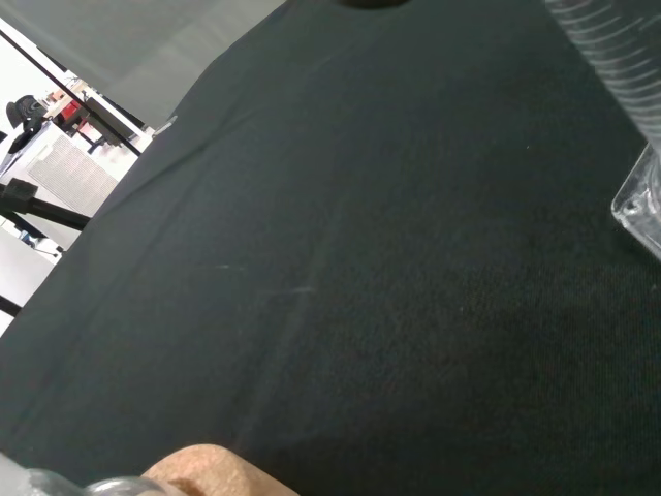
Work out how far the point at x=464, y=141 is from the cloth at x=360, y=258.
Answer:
6.6 centimeters
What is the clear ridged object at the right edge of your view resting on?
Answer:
It is on the dark, cloth-like surface.
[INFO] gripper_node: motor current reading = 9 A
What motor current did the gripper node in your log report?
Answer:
9 A
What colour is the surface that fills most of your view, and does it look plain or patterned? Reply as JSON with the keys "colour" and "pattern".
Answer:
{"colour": "black", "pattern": "plain"}
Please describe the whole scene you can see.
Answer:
A dark, creased surface takes up most of the view, with a clear ridged plastic object at the right edge and a tan, speckled, cork-like object at the bottom. Past the edge of the surface, at the upper left, there is a bright, cluttered area next to a plain grey area.
